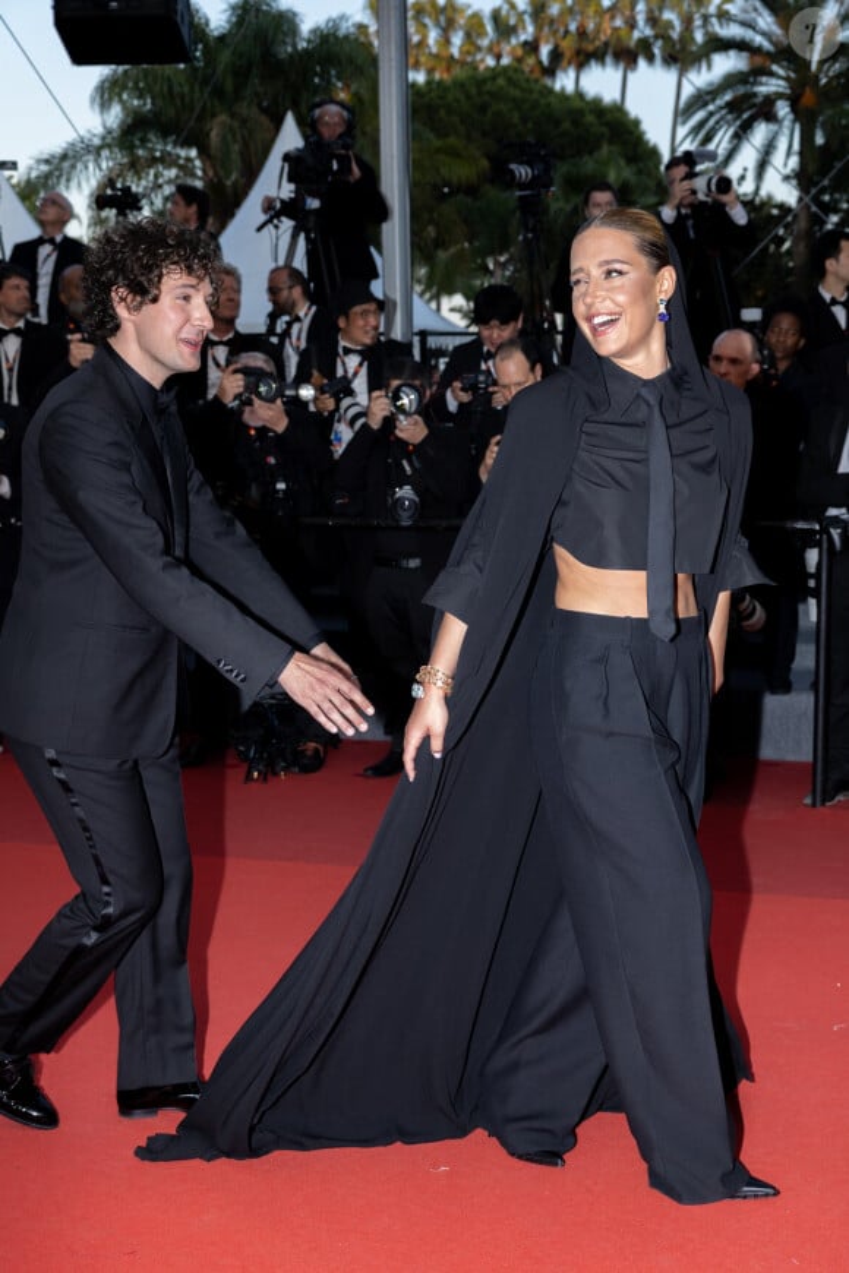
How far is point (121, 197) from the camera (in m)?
9.73
